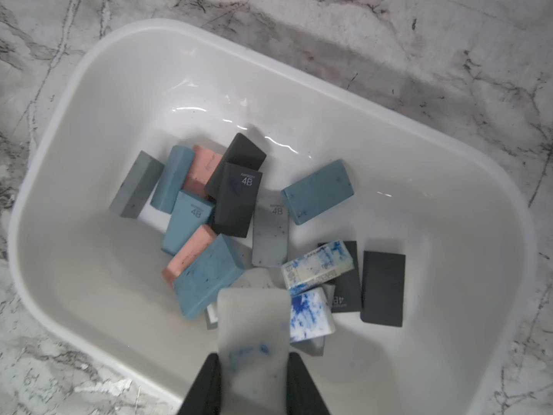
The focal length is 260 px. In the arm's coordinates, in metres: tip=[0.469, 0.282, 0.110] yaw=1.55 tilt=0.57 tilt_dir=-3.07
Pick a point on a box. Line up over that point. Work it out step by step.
Box: pixel (87, 287)
Where the gripper would land: (257, 371)
Gap right in the image ≈ -0.107 m
Gap up in the image ≈ 0.020 m
Image right, in the arm's axes = (cos(yaw), sin(yaw)) = (cos(1.55), sin(1.55)) = (0.021, 1.000)
Image up, in the arm's axes = (-sin(yaw), cos(yaw)) = (-1.000, 0.021)
Move = gap right × image right + gap up × image up = -0.107 × (0.021, 1.000) + 0.020 × (-1.000, 0.021) = (-0.022, -0.107) m
New position = tip + move = (0.469, 0.282) + (-0.022, -0.107) = (0.447, 0.175) m
Distance to move = √((-0.022)² + (-0.107)²) = 0.109 m
Lined up before moving (within 0.02 m)? 0.109 ≥ 0.02, so no
